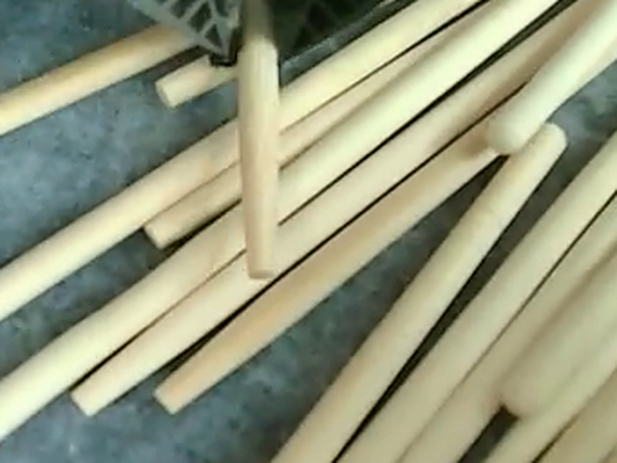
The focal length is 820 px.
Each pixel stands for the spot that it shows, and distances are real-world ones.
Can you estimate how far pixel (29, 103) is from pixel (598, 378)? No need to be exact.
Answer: about 88 mm
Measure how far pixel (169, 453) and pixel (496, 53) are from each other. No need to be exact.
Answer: about 80 mm
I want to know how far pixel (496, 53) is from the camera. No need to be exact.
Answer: about 135 mm
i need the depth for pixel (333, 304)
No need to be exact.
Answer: about 115 mm
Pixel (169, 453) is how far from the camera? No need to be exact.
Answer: about 105 mm
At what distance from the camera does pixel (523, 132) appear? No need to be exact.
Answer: about 122 mm
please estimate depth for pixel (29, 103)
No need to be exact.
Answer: about 118 mm
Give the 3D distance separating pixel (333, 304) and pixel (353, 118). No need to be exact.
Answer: about 28 mm
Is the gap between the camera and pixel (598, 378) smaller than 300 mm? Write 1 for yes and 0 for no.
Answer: 1
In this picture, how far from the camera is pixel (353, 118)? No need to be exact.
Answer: about 122 mm
